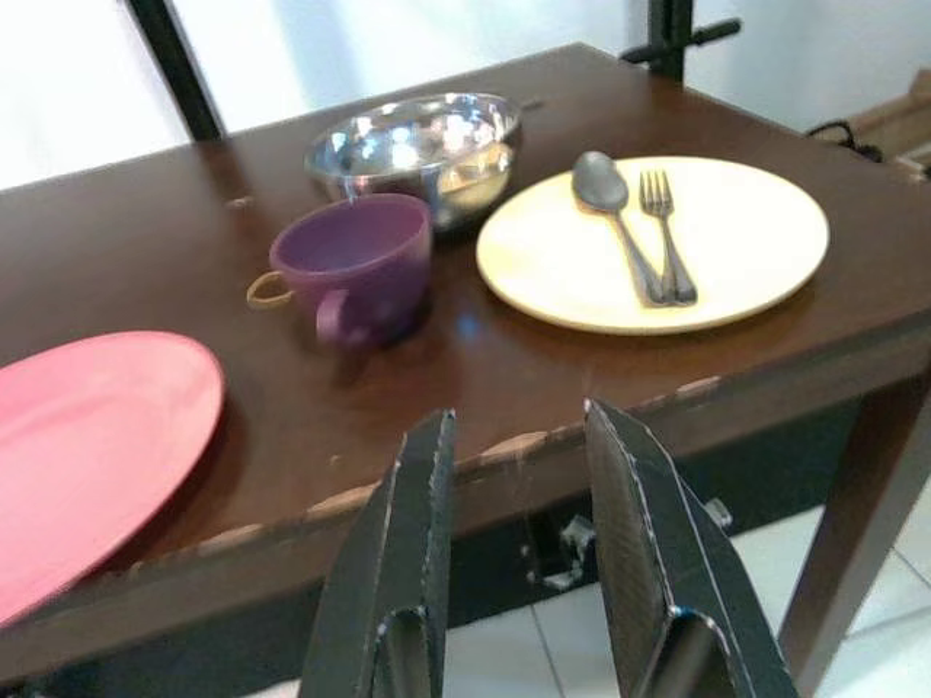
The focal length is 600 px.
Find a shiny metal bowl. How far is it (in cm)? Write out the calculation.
Position in the image: (399, 151)
Edges: (306, 162), (512, 162)
Span in the image = 512 − 306 = 206 px
Actual span ≈ 15.7 cm
Distance = focal length × actual span / span in the image = 600 × 15.7 / 206 = 45.7 cm
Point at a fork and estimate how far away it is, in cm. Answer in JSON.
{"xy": [655, 182], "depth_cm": 44.4}
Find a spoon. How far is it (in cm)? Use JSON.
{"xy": [600, 188], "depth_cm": 43.7}
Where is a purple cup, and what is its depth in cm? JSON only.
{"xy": [373, 265], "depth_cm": 32.2}
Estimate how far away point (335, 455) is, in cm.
30.5
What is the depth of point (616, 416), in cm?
10.0
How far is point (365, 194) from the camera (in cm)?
41.4
